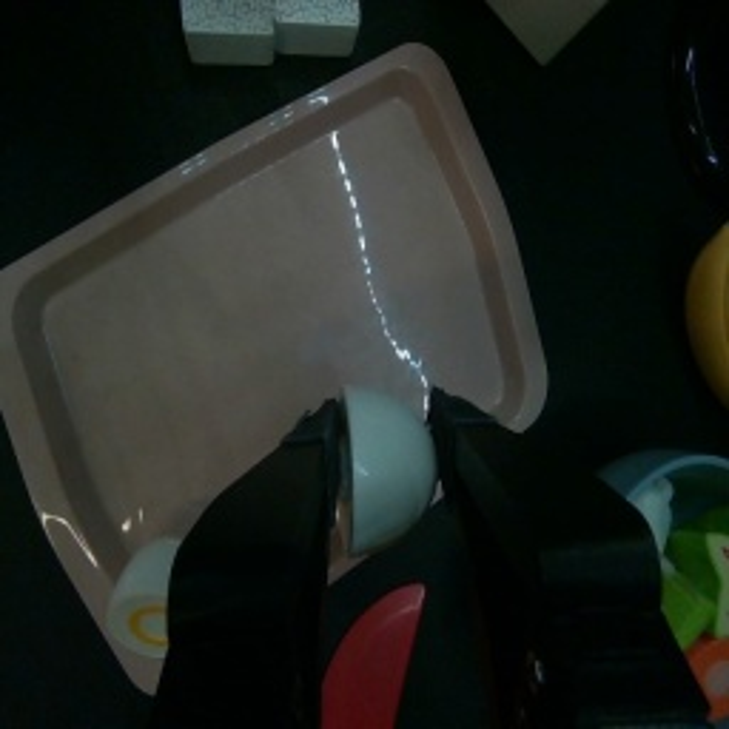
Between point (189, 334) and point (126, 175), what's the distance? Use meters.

Roughly 0.062 m

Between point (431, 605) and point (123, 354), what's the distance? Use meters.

Roughly 0.172 m

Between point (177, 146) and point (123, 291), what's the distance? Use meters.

Roughly 0.057 m

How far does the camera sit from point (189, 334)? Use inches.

Roughly 8.1 in

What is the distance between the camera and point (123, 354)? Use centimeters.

Roughly 20.0 cm

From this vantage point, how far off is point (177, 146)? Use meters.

Roughly 0.209 m

